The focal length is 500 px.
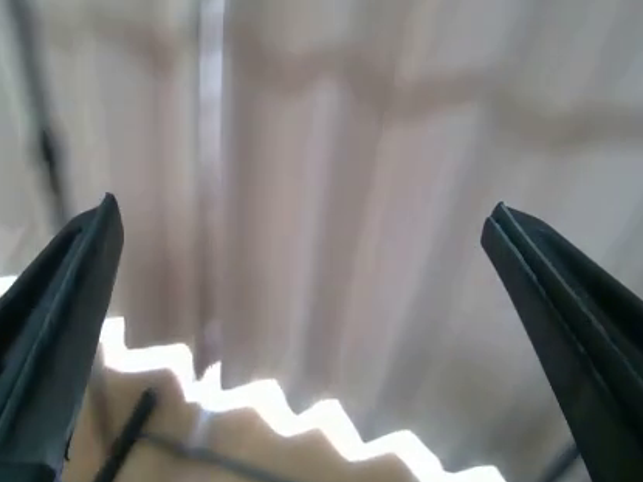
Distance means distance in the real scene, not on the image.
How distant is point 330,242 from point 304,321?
0.755 ft

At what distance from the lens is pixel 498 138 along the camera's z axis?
70.3cm

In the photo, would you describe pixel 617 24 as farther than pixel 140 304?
No

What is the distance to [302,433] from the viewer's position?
1.118 metres

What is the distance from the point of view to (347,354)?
3.535ft

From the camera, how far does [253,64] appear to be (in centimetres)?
68.4

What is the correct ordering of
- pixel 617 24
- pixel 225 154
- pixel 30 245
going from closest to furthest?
1. pixel 617 24
2. pixel 225 154
3. pixel 30 245

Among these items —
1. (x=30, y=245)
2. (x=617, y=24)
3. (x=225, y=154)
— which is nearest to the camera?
(x=617, y=24)

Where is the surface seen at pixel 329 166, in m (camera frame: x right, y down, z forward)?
(0.010, -0.113, 0.772)

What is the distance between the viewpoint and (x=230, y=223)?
0.888 metres

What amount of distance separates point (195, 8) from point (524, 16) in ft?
1.311

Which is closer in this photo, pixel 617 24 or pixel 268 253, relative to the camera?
pixel 617 24

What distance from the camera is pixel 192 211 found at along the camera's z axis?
2.921ft

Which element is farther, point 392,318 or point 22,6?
point 392,318

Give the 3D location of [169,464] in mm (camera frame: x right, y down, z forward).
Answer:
(-322, 473, 1036)

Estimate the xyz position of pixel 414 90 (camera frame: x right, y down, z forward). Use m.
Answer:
(0.120, -0.198, 0.679)

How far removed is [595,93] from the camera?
25.43 inches

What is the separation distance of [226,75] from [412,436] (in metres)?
0.903

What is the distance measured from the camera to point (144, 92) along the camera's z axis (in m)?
0.741

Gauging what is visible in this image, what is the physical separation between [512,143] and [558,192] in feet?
0.354

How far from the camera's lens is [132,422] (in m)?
1.082

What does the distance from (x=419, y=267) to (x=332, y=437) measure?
0.478m

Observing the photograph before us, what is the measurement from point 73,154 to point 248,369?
2.025 ft
